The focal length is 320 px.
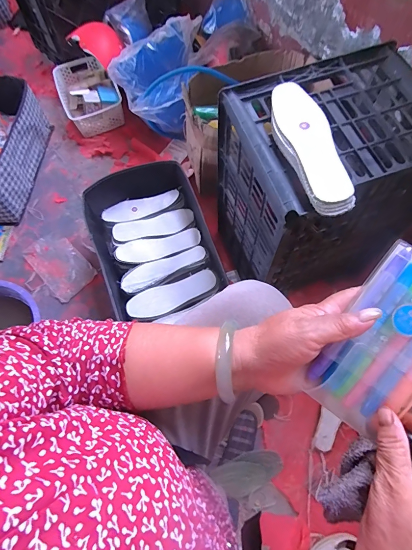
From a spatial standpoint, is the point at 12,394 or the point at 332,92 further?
the point at 332,92

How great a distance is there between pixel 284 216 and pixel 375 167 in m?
0.169

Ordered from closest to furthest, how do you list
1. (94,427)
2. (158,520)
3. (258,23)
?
(158,520)
(94,427)
(258,23)

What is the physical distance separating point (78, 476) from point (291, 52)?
1.058 meters

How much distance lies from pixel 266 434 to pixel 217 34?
1.177m

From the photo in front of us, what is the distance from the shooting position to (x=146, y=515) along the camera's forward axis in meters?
0.217

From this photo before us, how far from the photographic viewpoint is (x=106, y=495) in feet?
0.678

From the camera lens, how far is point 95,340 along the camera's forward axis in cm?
29.8

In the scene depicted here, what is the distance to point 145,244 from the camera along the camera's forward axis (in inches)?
33.73

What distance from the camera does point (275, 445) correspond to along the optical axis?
0.754m

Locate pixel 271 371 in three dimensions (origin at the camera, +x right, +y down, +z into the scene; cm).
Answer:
(5.6, 8.2, 27.0)

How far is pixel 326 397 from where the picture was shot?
11.02 inches

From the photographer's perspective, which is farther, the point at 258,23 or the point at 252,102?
the point at 258,23

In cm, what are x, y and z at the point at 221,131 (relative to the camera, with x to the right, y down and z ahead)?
(3.0, -27.3, 60.6)

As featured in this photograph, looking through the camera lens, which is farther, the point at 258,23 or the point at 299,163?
the point at 258,23

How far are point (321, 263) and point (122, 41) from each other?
1.033 meters

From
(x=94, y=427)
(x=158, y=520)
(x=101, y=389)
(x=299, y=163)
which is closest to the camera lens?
(x=158, y=520)

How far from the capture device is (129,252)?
84.2cm

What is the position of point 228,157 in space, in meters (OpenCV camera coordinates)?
(0.046, -0.239, 0.645)

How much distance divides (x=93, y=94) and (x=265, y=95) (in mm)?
799

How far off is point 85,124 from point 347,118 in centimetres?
89.7

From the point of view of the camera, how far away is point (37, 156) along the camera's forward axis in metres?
1.079

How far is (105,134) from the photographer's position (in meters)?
1.146
